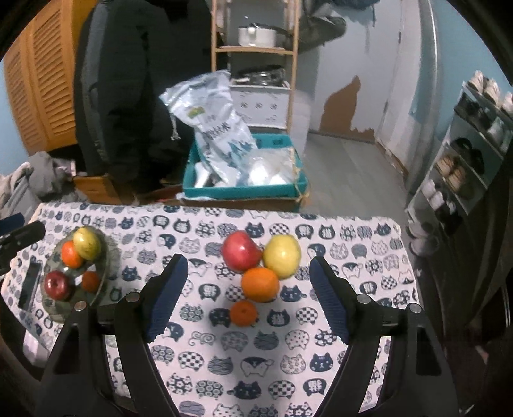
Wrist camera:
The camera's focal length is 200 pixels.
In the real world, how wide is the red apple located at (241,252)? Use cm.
6.0 cm
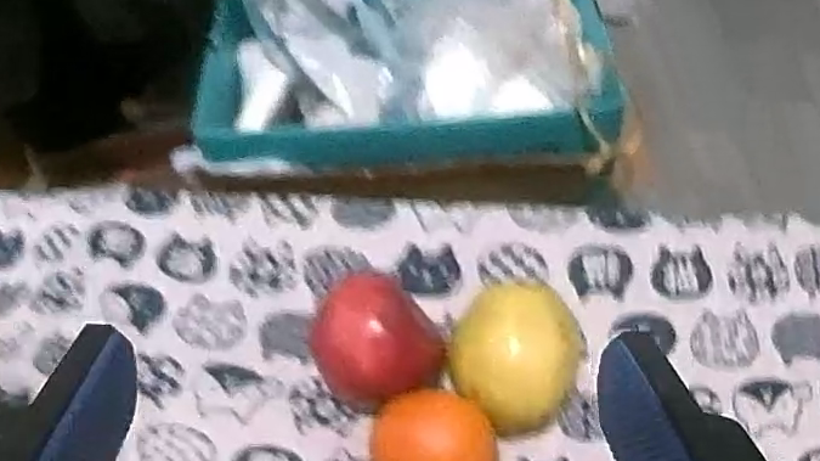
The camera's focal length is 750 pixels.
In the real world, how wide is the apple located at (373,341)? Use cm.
6.0 cm
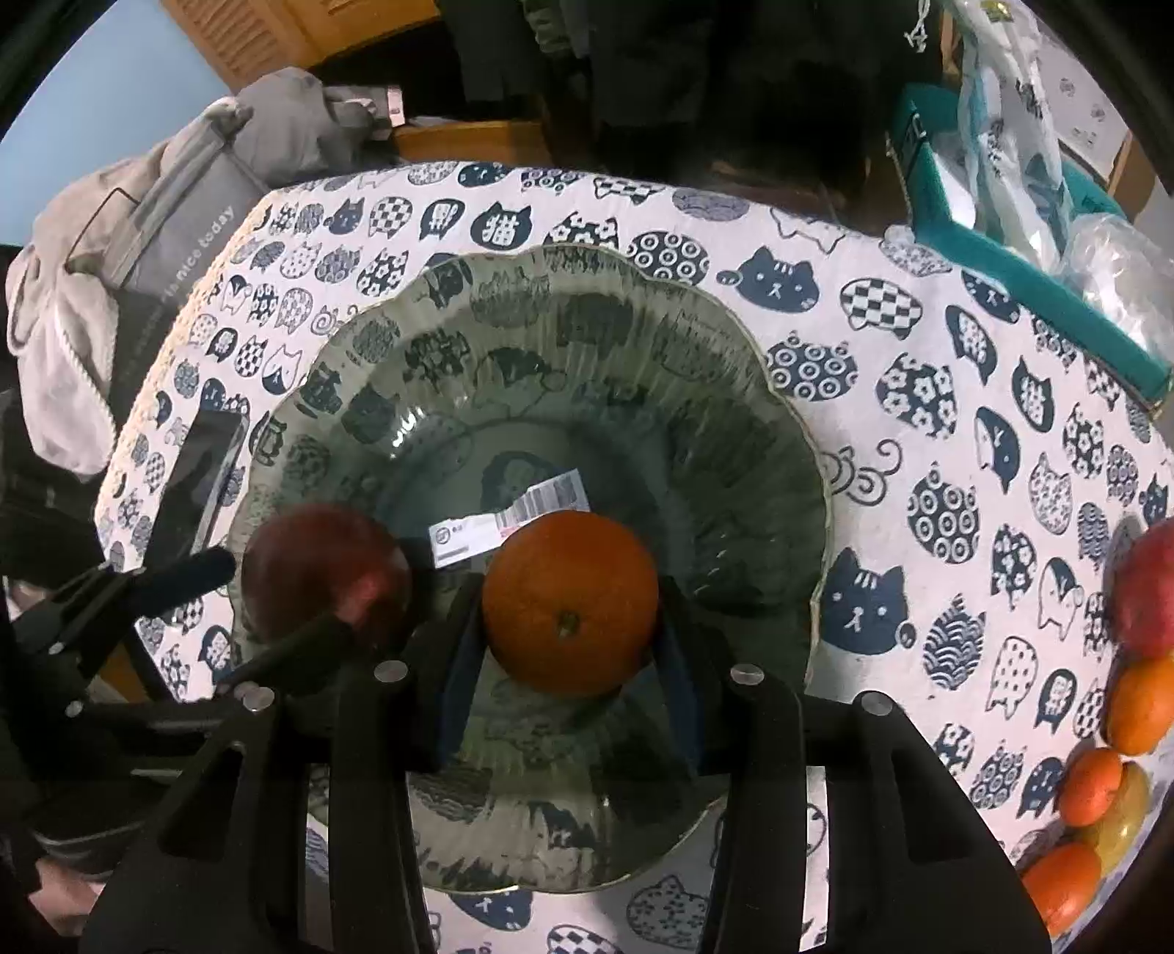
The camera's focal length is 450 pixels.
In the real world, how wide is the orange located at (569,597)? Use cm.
4.0 cm
